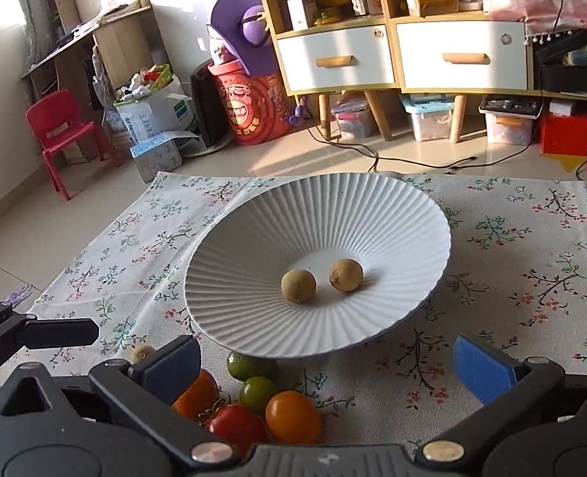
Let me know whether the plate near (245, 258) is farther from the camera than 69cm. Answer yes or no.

No

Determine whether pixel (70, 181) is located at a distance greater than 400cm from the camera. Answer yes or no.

No

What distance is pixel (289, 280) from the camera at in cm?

About 29cm

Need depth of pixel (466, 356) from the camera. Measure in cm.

About 11cm

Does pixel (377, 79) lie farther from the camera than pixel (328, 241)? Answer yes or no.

Yes

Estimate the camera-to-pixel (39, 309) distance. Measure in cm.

About 40cm

